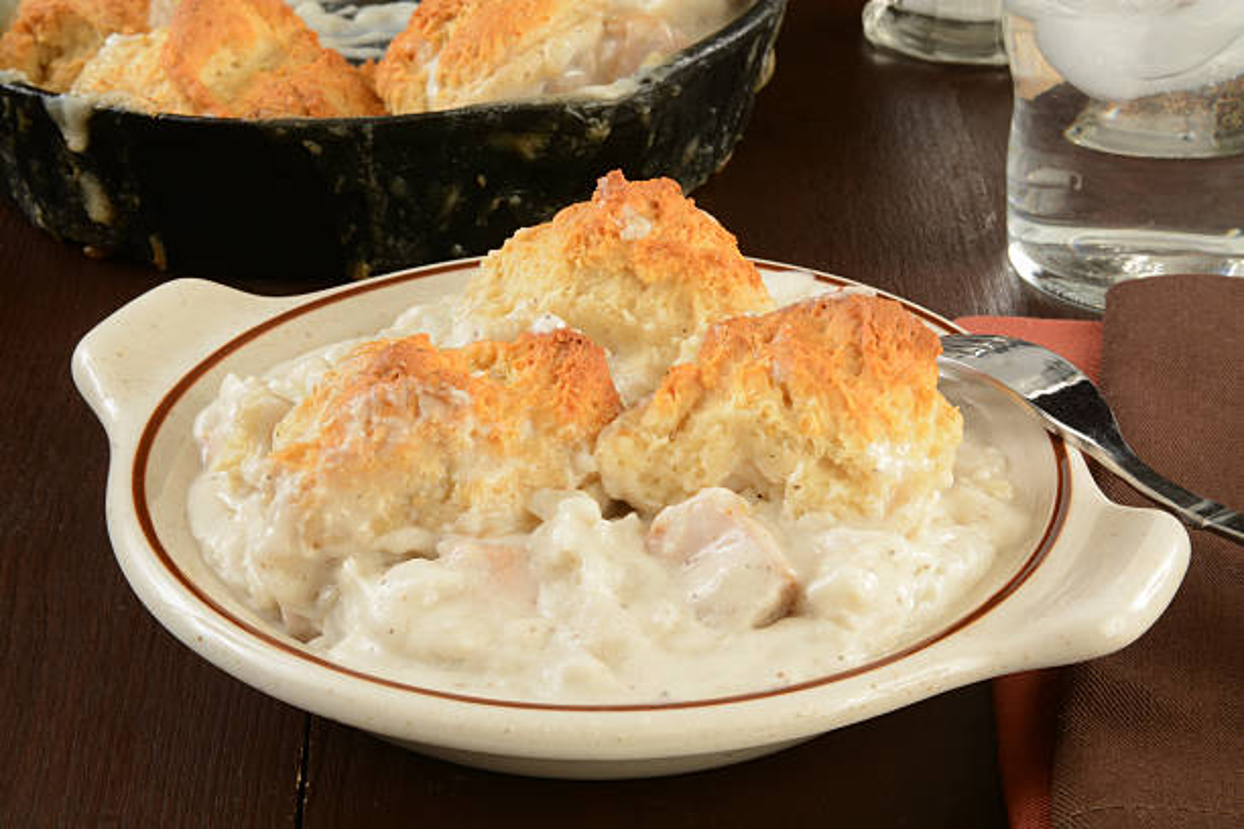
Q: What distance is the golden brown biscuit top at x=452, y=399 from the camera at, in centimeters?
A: 43.4cm.
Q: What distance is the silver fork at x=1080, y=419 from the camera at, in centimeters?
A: 48.0cm.
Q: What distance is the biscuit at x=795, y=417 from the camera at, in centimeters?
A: 43.7cm.
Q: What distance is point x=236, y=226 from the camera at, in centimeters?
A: 61.7cm.
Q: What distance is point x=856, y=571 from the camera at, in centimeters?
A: 41.3cm.
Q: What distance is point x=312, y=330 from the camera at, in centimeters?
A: 51.5cm.
